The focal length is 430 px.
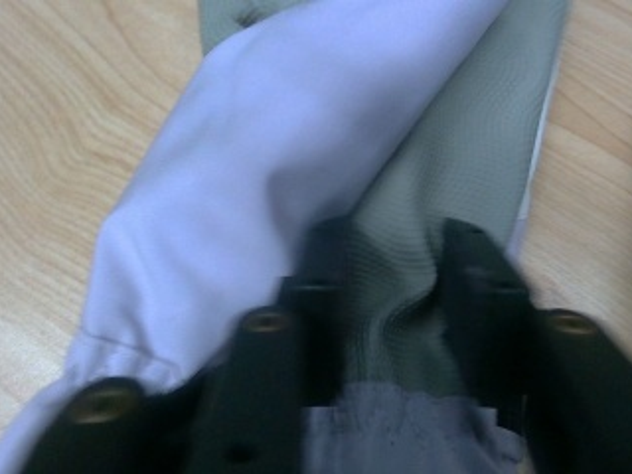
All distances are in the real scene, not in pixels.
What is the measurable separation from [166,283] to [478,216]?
71 millimetres

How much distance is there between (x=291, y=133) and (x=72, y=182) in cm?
8.6

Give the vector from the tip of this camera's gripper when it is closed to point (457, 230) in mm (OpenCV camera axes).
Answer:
(13, -8, -18)

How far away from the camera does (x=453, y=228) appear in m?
0.094

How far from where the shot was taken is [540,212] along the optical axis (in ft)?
0.401

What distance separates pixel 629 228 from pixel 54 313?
0.541 ft

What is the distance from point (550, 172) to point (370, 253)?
71 millimetres

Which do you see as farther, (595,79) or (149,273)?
(595,79)

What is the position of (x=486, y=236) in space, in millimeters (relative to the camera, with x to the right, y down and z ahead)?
(37, 0, 89)

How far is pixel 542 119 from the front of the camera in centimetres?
11.2

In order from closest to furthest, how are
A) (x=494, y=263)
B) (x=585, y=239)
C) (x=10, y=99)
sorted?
(x=494, y=263)
(x=585, y=239)
(x=10, y=99)

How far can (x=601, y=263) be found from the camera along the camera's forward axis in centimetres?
11.6

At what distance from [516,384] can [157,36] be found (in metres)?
0.154

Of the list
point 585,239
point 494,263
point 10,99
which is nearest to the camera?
point 494,263

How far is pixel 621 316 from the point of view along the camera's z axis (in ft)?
0.364

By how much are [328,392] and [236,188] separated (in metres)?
0.040

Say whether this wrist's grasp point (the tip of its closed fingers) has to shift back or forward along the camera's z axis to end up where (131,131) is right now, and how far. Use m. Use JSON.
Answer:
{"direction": "forward", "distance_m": 0.029}

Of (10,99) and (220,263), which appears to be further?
(10,99)

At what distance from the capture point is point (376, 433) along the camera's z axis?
8.4 cm

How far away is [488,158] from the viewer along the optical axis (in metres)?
0.103

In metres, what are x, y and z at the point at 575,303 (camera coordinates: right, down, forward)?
(0.072, 0.018, 0.113)

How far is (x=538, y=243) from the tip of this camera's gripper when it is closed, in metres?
0.047

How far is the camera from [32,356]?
118 millimetres

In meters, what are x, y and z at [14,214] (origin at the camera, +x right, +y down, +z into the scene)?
(-0.088, -0.007, 0.133)

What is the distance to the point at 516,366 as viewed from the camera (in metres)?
0.072

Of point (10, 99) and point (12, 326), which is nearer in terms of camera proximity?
point (12, 326)

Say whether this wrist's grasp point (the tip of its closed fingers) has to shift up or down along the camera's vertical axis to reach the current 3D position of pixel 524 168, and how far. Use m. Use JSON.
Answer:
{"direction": "up", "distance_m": 0.024}
